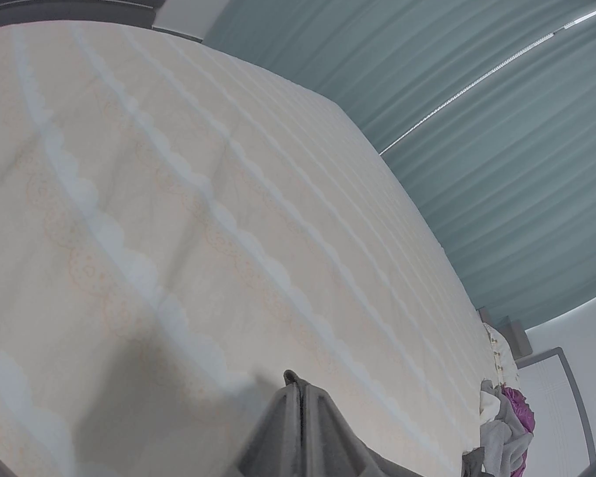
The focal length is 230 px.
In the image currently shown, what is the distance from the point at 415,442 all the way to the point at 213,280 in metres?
0.260

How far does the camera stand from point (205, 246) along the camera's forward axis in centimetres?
13.9

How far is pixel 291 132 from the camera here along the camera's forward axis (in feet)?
1.184

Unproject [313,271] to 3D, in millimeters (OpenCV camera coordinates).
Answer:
(14, 29, 200)

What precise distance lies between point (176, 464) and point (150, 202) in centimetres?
14.1

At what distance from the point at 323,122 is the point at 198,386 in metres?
0.628

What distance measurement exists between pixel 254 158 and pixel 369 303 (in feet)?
0.655

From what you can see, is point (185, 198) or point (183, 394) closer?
point (183, 394)

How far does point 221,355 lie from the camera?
107 millimetres

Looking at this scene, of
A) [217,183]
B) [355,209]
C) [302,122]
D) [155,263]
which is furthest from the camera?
[302,122]

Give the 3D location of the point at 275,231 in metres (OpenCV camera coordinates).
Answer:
(-0.019, -0.006, 0.194)

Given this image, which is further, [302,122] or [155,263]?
[302,122]

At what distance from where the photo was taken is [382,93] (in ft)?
3.899

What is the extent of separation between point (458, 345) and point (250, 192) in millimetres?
571

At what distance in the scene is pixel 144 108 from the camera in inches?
6.59

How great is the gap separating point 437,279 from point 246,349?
620 mm

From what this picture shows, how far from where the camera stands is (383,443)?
139 mm

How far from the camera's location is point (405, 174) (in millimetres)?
1289

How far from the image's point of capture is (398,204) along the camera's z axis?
2.275ft

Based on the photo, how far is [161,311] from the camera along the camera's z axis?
9.9 centimetres

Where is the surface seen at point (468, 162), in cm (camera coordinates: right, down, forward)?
(96.3, -46.4, 110.2)

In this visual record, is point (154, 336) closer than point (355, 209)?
Yes

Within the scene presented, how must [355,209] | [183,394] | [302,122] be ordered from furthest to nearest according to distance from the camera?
[302,122], [355,209], [183,394]
